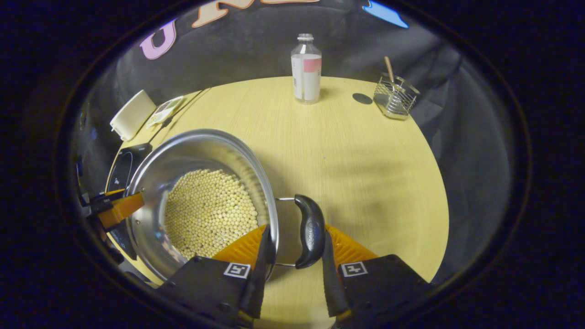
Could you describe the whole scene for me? A light wooden table with a rounded edge stands against dark fabric, with some colorful letter shapes near the top. Black and orange gripper fingers reach in from the bottom beside a shiny pot, and a bottle and a wire holder sit toward the far side. A few other items, including a whitish container, are on the left.
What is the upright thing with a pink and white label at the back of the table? It is a bottle.
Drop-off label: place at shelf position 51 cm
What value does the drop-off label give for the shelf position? The label gives 51 cm.
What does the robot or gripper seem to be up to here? It seems to be gripping or handling a metal pot by its handle.
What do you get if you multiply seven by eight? Seven times eight is 56.
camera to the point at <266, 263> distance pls Somewhere near 3.2 inches.
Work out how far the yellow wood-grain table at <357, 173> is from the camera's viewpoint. Roughly 8.3 inches from the viewpoint.
